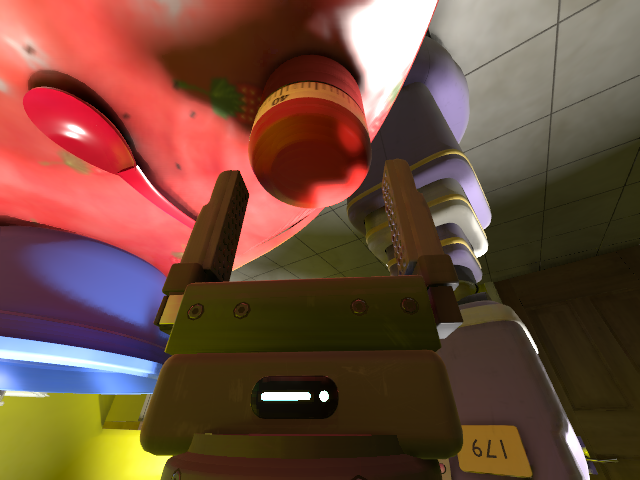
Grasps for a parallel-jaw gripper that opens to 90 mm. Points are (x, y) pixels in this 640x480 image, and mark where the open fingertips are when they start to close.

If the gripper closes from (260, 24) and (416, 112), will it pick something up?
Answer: No

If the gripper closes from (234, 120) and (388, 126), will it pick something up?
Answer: Yes

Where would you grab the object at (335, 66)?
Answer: [[235, 129], [386, 139]]

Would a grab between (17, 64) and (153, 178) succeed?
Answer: No

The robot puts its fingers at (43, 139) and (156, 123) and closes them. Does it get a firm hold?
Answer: Yes

